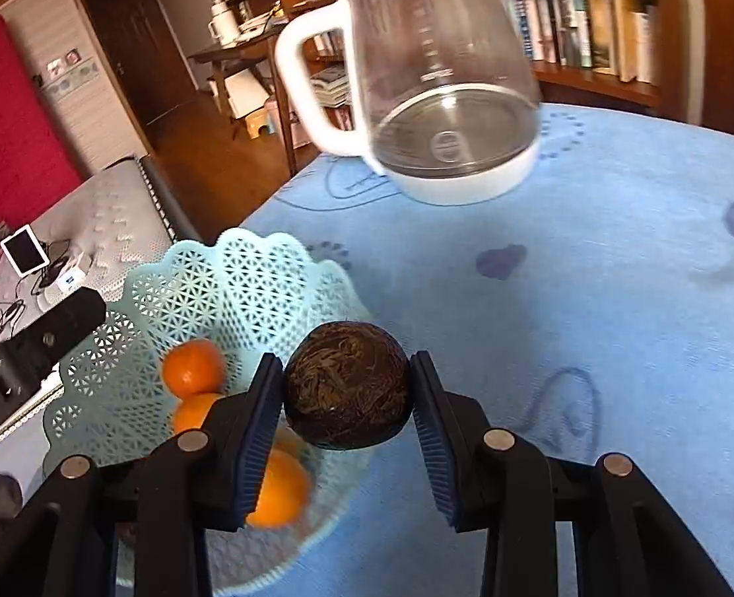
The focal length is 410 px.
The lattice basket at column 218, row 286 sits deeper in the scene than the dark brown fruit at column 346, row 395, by 151 millimeters.
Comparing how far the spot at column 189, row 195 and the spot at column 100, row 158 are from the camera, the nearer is the spot at column 189, row 195.
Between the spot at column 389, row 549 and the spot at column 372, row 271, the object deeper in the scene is the spot at column 372, row 271.
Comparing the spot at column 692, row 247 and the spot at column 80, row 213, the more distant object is the spot at column 80, row 213.
